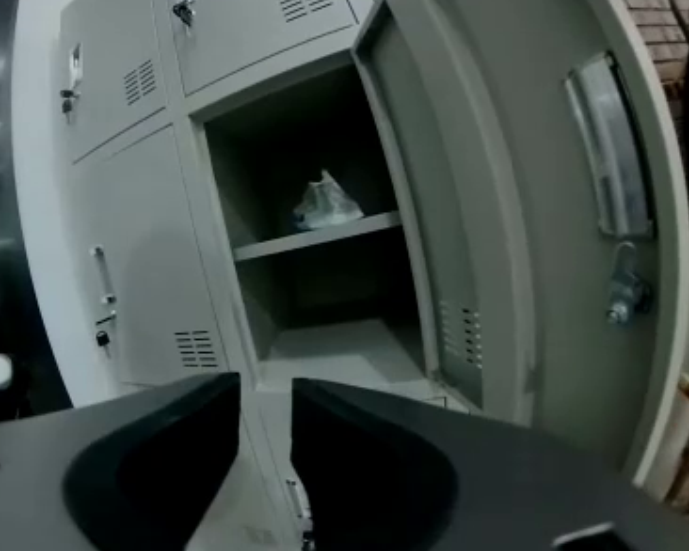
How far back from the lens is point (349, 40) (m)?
The depth is 0.288 m.
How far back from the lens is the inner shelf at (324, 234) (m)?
The depth is 0.395 m.
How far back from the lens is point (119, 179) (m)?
The depth is 0.353 m.
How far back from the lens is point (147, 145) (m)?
The depth is 0.337 m.
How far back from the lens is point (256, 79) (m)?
The depth is 0.307 m.
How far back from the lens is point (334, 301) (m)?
The depth is 0.750 m.
